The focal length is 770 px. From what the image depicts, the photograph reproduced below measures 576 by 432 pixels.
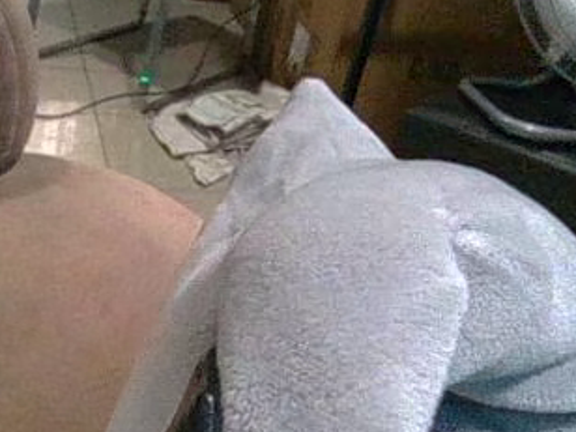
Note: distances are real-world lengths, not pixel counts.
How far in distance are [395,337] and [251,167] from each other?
106 millimetres

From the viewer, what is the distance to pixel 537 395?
101 mm

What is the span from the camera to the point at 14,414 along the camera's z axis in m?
0.51

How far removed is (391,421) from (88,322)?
0.56 m

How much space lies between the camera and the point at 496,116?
1.32m

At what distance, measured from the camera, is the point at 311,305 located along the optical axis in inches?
2.92

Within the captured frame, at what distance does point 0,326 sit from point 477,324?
0.55 m

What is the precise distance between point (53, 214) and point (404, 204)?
68.4 cm

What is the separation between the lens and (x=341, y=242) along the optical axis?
0.08 meters

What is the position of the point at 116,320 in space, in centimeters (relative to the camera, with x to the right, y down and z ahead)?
(-13.7, 8.4, 60.5)

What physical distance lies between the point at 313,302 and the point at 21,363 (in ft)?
1.71

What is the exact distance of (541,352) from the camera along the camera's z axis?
98 mm

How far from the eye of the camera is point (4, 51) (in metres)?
0.75

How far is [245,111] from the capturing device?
5.556 feet

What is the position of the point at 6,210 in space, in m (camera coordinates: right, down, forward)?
(-0.272, -0.005, 0.730)

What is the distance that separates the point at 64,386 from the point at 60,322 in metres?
0.07

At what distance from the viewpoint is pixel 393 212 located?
0.293ft

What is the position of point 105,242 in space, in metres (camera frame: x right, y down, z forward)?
(-0.168, 0.024, 0.699)
